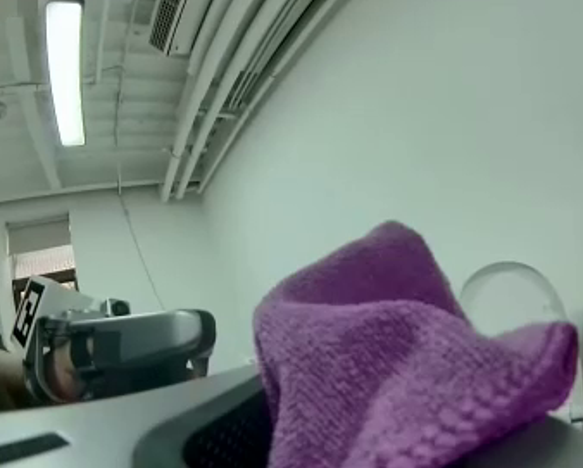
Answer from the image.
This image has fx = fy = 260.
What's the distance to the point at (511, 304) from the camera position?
2 ft.
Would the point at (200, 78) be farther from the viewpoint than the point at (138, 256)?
No.
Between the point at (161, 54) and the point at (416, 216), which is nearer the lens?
The point at (416, 216).
